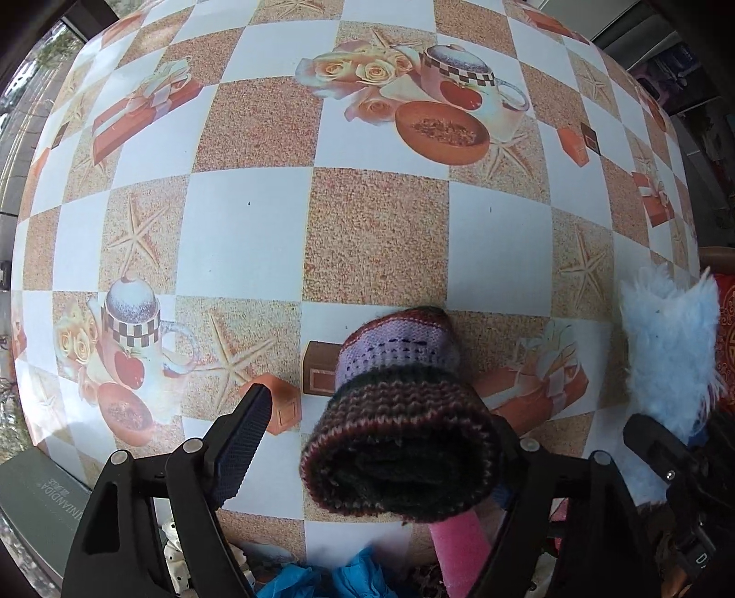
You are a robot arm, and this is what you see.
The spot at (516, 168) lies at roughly 4.9 inches from the camera.
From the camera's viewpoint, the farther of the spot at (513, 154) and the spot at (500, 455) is the spot at (513, 154).
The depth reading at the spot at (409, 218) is 4.8 inches.
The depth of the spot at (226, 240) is 4.6 inches.
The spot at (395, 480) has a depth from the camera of 2.9 inches.
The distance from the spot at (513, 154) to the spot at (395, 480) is 6.5 inches.
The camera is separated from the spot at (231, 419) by 3.3 inches.
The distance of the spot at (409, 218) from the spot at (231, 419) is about 4.3 inches.
